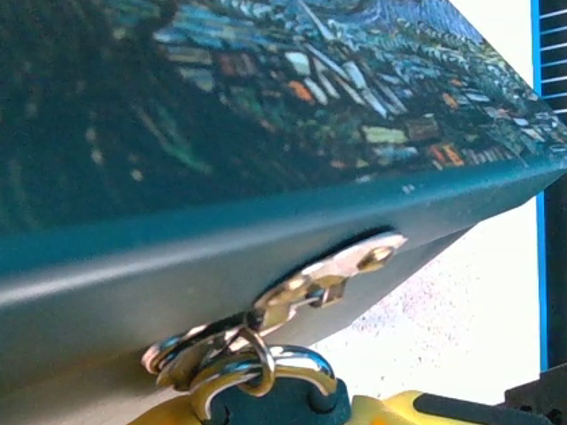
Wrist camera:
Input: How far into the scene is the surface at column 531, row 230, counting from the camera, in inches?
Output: 22.0in
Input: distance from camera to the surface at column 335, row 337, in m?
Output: 0.280m
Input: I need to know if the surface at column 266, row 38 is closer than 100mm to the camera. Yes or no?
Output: yes
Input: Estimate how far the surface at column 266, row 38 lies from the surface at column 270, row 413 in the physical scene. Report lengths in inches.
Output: 2.1in
